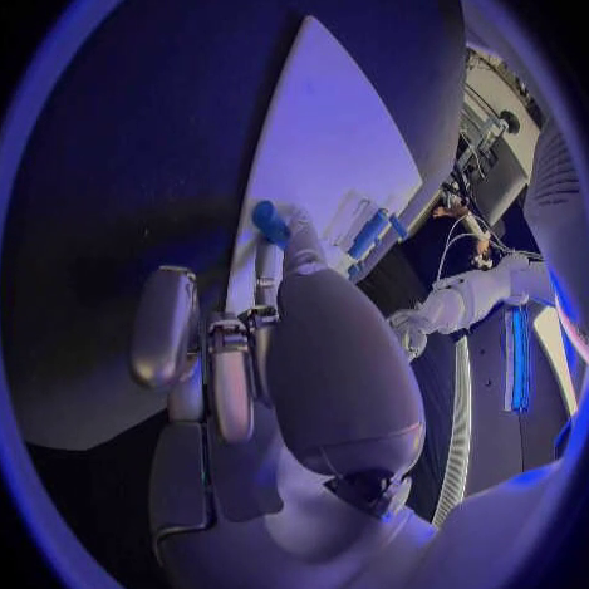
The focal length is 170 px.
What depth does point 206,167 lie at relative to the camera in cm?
6.7

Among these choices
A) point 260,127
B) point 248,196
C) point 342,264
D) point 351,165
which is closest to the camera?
point 260,127

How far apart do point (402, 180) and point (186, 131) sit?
10.69 inches

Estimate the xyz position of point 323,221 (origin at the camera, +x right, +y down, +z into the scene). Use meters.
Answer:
(0.029, -0.058, 0.160)

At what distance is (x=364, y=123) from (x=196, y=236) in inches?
5.24

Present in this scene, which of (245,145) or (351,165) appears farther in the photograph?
(351,165)

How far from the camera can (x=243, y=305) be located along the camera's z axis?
180 millimetres

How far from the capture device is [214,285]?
13.2 centimetres

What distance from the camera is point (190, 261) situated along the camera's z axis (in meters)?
0.099

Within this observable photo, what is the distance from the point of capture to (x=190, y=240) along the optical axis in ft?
0.291

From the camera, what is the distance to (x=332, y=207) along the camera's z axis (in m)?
0.152

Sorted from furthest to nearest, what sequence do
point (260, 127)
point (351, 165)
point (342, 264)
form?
1. point (342, 264)
2. point (351, 165)
3. point (260, 127)

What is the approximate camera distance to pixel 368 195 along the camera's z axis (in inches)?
6.87

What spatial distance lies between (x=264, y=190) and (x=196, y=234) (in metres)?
0.046

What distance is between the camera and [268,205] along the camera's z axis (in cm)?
10.0

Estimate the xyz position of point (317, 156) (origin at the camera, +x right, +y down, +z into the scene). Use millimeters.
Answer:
(15, -73, 97)

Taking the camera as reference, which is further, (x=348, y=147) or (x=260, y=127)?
(x=348, y=147)

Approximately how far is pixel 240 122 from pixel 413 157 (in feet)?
0.795

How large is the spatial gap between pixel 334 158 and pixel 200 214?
0.314ft

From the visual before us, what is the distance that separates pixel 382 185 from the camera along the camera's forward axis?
0.176m

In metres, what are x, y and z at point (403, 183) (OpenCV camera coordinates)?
(0.175, -0.141, 0.215)

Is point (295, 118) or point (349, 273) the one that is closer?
point (295, 118)

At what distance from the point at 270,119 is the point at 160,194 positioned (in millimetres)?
61
